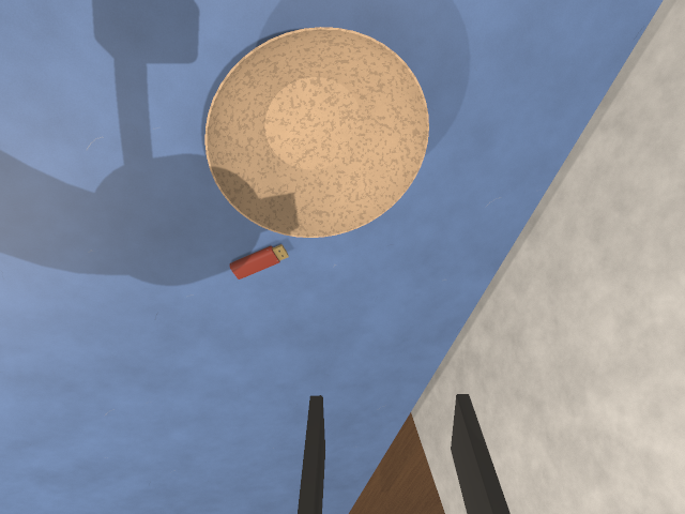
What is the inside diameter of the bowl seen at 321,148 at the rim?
approx. 0.148 meters
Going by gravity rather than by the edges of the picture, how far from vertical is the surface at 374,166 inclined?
approx. 51 degrees
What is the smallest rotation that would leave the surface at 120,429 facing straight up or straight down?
approx. 0 degrees
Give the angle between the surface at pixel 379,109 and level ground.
approx. 38 degrees
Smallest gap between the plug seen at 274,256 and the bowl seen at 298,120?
approx. 0.046 meters
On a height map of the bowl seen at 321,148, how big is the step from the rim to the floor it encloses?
approx. 0.035 meters
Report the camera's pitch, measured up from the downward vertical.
approx. 41 degrees
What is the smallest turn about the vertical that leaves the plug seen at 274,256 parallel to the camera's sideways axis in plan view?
approx. 21 degrees
